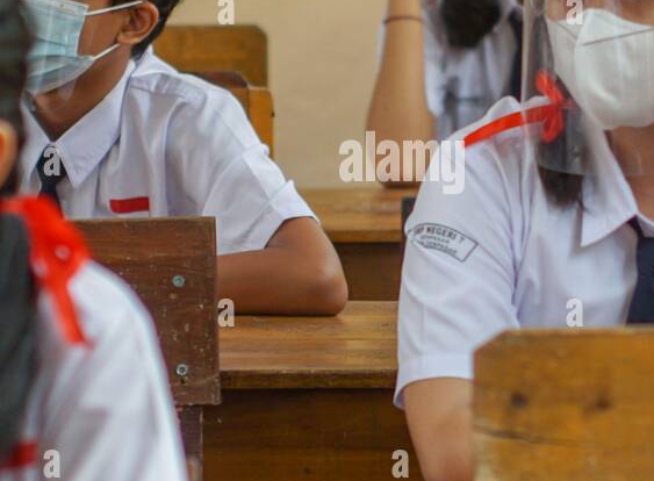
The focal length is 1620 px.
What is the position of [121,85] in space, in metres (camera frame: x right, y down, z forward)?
(-0.31, -0.24, 2.49)

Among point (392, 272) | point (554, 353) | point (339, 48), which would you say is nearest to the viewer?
point (554, 353)

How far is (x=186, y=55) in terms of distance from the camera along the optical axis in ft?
12.9

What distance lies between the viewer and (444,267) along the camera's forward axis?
1.85m

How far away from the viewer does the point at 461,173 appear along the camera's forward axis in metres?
1.89

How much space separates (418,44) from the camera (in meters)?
3.60

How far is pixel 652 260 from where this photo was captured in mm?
1833

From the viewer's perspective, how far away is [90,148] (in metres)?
2.48

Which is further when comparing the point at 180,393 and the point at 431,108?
the point at 431,108

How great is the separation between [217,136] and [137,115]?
0.42 feet

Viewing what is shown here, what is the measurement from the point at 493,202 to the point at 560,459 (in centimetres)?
73

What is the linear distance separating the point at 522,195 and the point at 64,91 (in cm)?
80

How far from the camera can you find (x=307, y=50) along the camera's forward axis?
4.79 metres

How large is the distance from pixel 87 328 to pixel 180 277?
2.21ft

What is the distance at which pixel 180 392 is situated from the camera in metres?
1.74

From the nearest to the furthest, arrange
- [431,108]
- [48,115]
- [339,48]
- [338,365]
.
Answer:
[338,365], [48,115], [431,108], [339,48]

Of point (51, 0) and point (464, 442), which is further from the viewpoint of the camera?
point (51, 0)

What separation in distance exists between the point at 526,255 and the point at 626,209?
130 millimetres

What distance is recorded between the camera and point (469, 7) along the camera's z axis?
3632mm

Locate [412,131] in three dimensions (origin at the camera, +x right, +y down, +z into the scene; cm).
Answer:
(19, -24, 358)

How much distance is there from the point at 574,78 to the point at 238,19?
9.99 ft

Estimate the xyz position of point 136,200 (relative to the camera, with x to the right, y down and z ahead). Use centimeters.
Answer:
(-29, -6, 253)

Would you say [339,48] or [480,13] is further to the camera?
[339,48]
